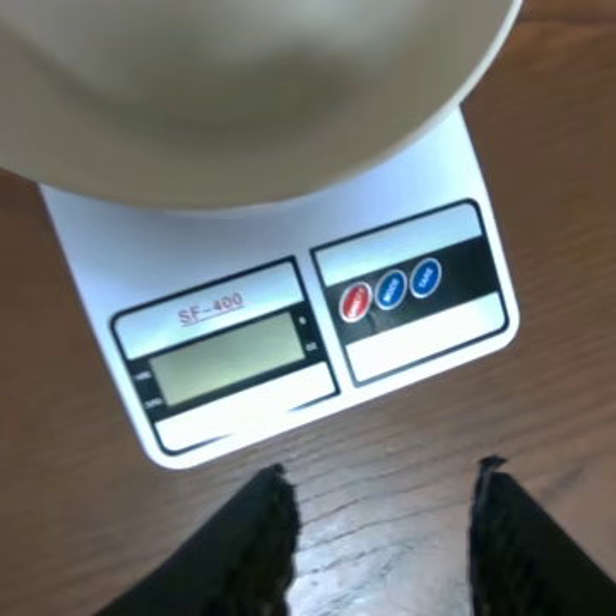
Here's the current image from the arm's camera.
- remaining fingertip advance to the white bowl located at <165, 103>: 117 mm
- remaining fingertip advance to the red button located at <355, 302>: 118 mm
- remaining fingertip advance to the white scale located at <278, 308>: 111 mm
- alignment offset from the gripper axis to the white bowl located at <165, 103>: left: 71 mm; up: 53 mm
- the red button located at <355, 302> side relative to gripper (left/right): left
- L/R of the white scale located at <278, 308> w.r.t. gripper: left
